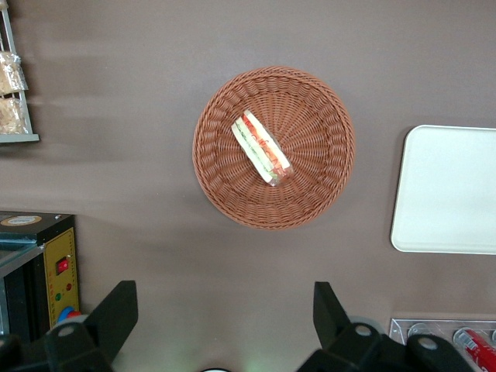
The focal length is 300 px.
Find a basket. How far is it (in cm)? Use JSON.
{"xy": [315, 154], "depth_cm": 58.5}
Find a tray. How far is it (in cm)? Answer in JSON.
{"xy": [449, 191], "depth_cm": 62.0}
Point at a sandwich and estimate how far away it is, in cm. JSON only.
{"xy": [262, 146], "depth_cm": 50.1}
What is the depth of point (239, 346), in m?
0.687
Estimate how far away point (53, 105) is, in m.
0.571
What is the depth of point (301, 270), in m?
0.653
